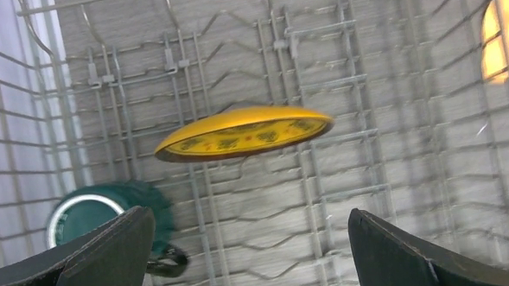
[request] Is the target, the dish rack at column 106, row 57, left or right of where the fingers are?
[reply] left
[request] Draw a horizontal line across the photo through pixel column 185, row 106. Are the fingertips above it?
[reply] no
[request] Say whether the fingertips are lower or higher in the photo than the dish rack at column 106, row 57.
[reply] lower
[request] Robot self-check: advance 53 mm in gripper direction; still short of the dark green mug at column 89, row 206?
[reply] yes
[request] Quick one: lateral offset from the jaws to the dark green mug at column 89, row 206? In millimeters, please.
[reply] left: 133 mm
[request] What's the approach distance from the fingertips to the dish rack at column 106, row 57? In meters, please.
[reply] 0.249 m
